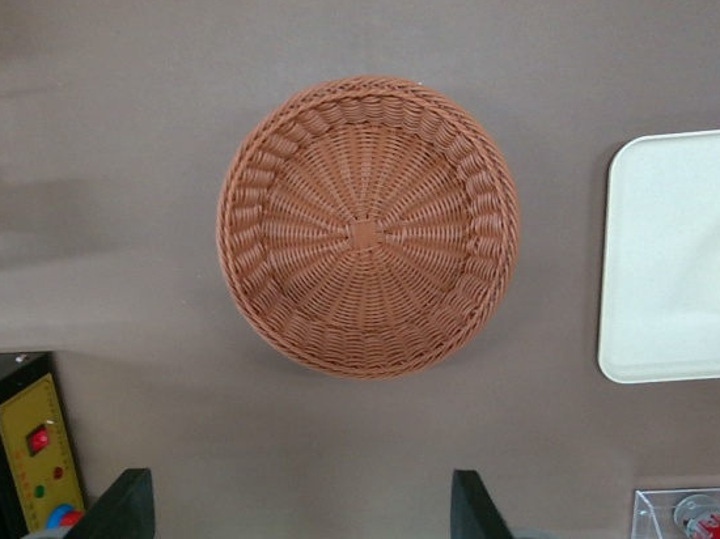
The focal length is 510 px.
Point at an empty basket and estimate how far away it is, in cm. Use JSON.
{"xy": [367, 226], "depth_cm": 53.1}
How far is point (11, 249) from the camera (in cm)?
57.1
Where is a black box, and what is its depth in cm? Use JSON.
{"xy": [33, 446], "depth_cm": 55.4}
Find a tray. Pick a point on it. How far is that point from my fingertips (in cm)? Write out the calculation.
Where the fingertips would meet: at (306, 478), depth ~ 16.3 cm
Tray: at (668, 257), depth ~ 53.6 cm
Forward = object depth - fingertip depth = 53.6 - 16.3 = 37.3 cm
Right of the fingertips ~ 35.7 cm
Down from the fingertips ~ -11.5 cm
Distance = sqrt(forward**2 + right**2 + down**2) = sqrt(37.3**2 + 35.7**2 + (-11.5)**2) = 52.9 cm
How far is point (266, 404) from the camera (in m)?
0.611
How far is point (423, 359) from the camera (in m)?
0.529
